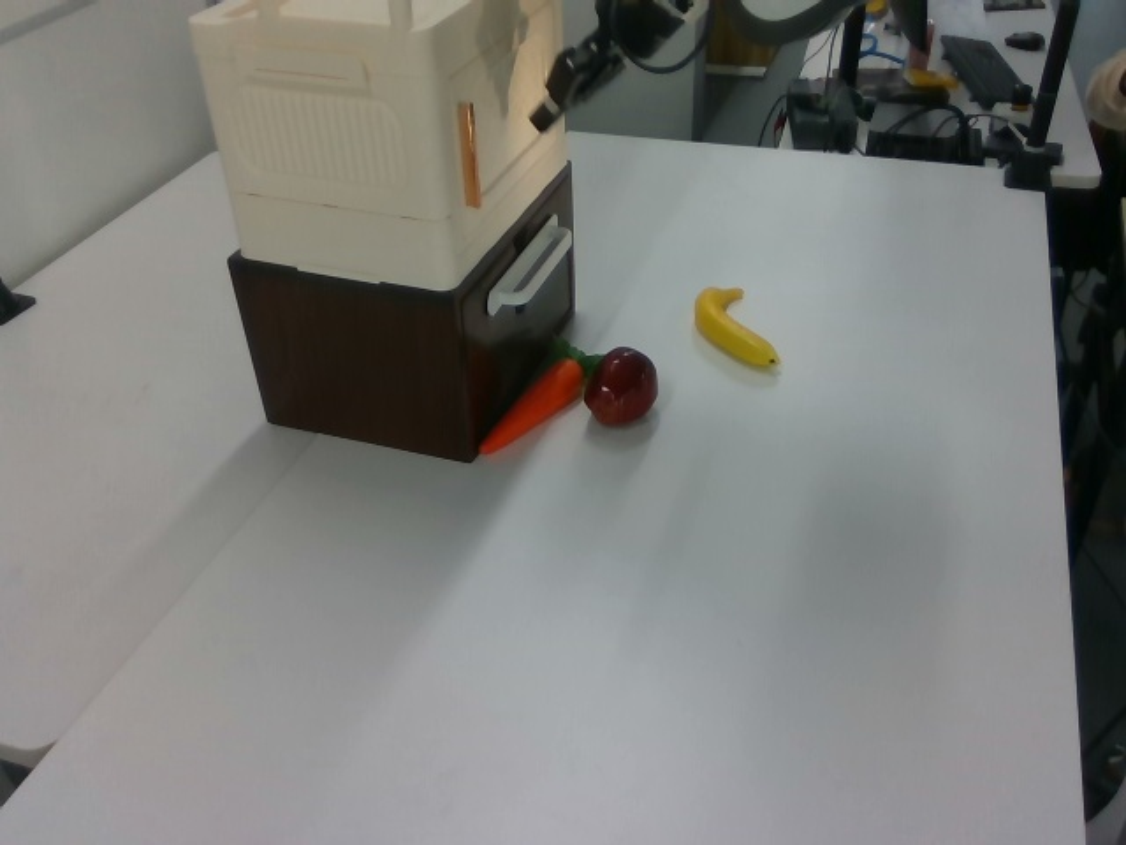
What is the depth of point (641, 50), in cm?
100.8
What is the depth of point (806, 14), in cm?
85.0
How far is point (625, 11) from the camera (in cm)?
98.6
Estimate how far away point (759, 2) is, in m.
0.851
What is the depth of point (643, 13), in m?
0.982
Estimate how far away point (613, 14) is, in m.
0.993
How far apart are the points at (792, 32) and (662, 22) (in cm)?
16.4
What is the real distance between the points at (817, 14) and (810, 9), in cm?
0.8
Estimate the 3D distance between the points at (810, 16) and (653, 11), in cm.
17.9
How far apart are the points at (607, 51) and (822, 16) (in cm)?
23.0
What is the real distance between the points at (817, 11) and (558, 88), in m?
0.285
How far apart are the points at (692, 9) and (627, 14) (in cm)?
6.0
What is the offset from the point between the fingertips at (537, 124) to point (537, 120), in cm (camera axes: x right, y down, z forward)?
0.0, 0.0, -1.5
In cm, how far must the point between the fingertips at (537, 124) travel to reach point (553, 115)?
2.4
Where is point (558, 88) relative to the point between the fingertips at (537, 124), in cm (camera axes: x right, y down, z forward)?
2.2, -2.0, -5.3
